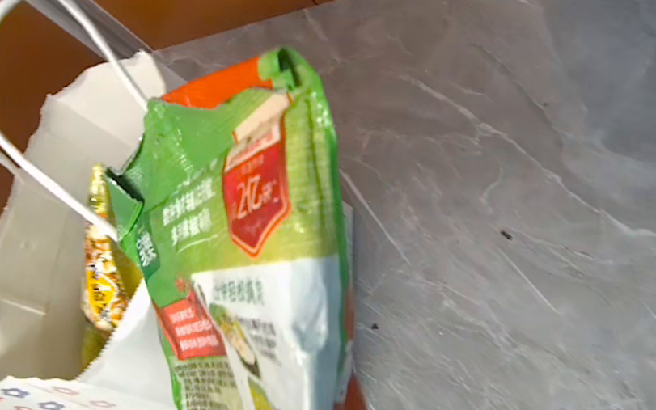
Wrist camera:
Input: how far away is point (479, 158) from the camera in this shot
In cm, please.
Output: 49.5 cm
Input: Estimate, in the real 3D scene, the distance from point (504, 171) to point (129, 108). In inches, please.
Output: 12.4 in
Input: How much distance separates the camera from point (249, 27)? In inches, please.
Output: 29.6 in
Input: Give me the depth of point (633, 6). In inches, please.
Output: 18.5 in
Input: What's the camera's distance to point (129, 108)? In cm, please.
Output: 40.0 cm
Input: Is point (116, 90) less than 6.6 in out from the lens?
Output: no
